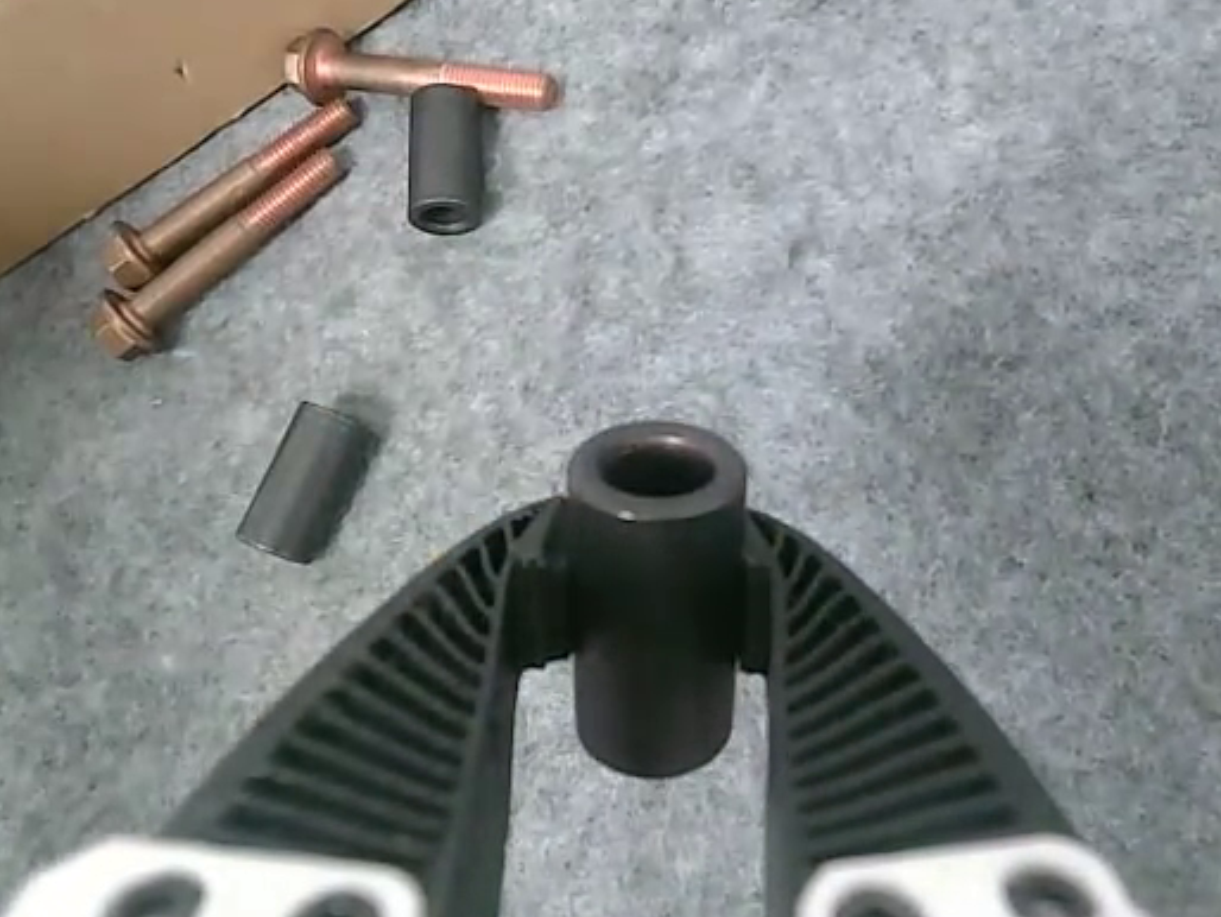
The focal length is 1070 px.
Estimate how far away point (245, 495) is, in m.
0.265
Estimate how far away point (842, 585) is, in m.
0.114
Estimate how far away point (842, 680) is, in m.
0.101
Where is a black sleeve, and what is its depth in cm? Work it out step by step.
Location: (652, 621)
Edges: (628, 426), (628, 775)
Size in pixels = 775 - 426 = 349 px
Physical size ≈ 4.2 cm
Distance from the camera = focal length * physical size / size in pixels = 1070 * 4.2 / 349 = 12.9 cm
